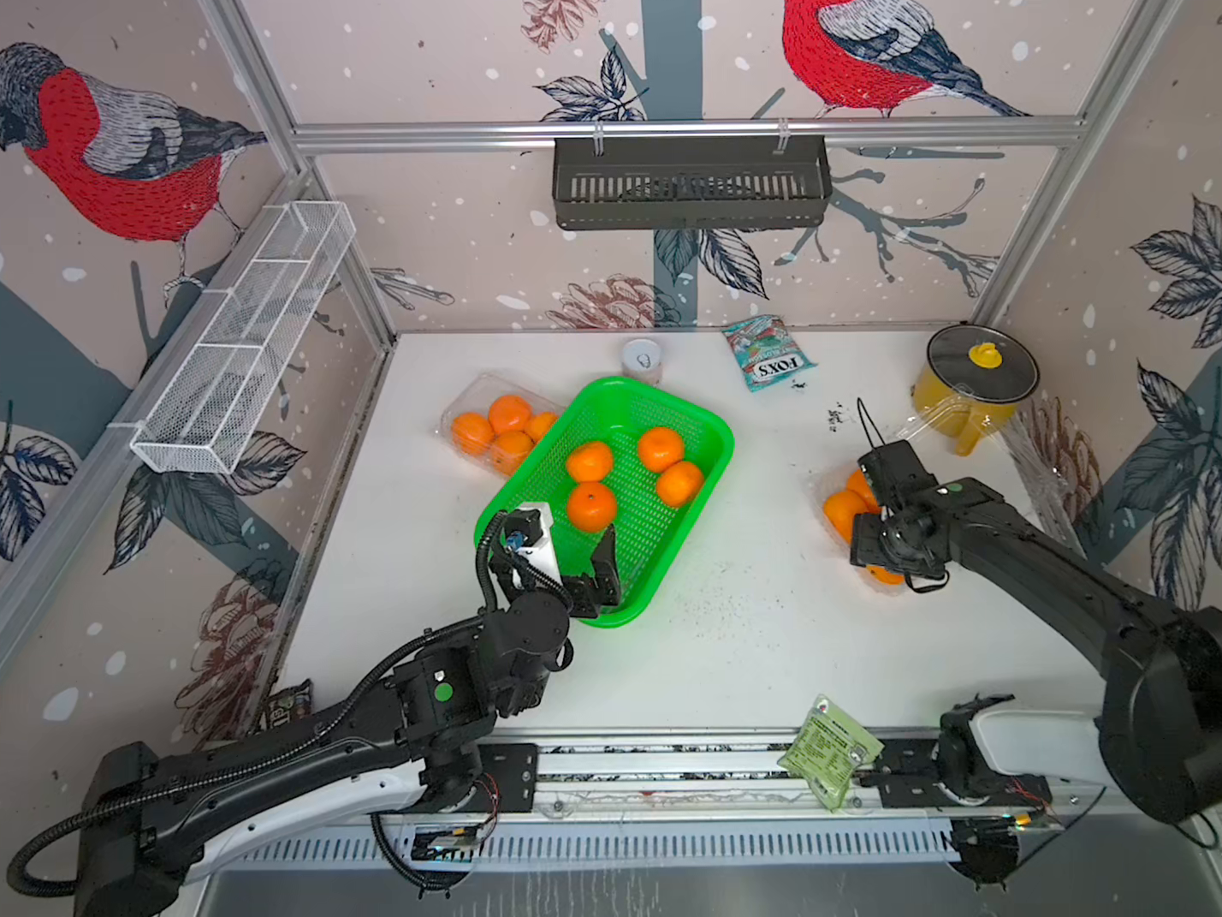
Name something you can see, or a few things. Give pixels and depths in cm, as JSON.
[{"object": "green snack packet", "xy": [827, 754], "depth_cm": 75.4}]
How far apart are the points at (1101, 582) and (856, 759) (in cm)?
40.9
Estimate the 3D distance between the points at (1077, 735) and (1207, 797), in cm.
9.6
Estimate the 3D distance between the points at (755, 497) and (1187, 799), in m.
0.608
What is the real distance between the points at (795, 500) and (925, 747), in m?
0.362
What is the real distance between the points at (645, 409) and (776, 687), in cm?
45.2
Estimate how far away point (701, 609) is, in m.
0.881
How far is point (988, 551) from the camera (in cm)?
56.7
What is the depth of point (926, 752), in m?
0.759
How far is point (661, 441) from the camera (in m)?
0.999
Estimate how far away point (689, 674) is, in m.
0.832
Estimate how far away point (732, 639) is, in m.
0.852
